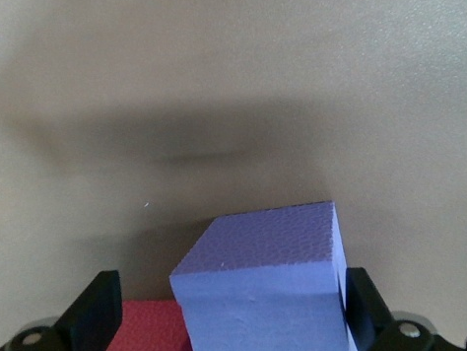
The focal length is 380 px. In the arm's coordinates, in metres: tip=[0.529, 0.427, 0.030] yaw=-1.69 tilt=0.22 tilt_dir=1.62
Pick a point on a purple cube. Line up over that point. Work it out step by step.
Purple cube: pixel (266, 293)
Where the gripper would land: (233, 275)
Gap right in the picture ≈ 0.020 m
Gap up in the picture ≈ 0.009 m (measured parallel to the ground, though from here the point appears below the landing spot)
Picture right, in the arm's axes = (cos(yaw), sin(yaw)) = (cos(-1.69), sin(-1.69)) = (-0.119, -0.993)
Picture up, in the arm's axes = (-sin(yaw), cos(yaw)) = (0.993, -0.119)
Move = gap right × picture right + gap up × picture up = 0.020 × (-0.119, -0.993) + 0.009 × (0.993, -0.119) = (0.007, -0.021) m
Target = tip + move = (0.529, 0.427) + (0.007, -0.021) = (0.536, 0.406) m
Distance to move = √(0.007² + (-0.021)²) = 0.022 m
Lined up to begin with (within 0.02 m)? 0.022 ≥ 0.02, so no
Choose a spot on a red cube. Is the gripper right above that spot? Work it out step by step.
Red cube: pixel (143, 337)
Where the gripper would land: (233, 275)
Gap right in the picture ≈ -0.045 m
Gap up in the picture ≈ -0.037 m
Picture right, in the arm's axes = (cos(yaw), sin(yaw)) = (cos(-1.69), sin(-1.69)) = (-0.119, -0.993)
Picture up, in the arm's axes = (-sin(yaw), cos(yaw)) = (0.993, -0.119)
Move = gap right × picture right + gap up × picture up = -0.045 × (-0.119, -0.993) + (-0.037) × (0.993, -0.119) = (-0.031, 0.049) m
Target = tip + move = (0.529, 0.427) + (-0.031, 0.049) = (0.498, 0.476) m
Distance to move = √((-0.031)² + 0.049²) = 0.058 m
Lined up (within 0.02 m)? 0.058 ≥ 0.02, so no
